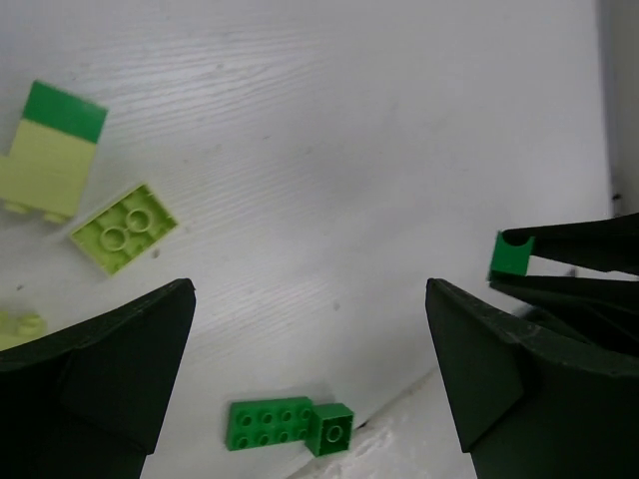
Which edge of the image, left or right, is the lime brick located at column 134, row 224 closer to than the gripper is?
Left

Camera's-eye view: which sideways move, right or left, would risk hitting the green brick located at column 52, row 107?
Left

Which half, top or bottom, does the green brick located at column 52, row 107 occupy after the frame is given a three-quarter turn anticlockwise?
Top

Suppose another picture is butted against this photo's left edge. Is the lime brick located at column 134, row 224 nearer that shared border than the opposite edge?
Yes

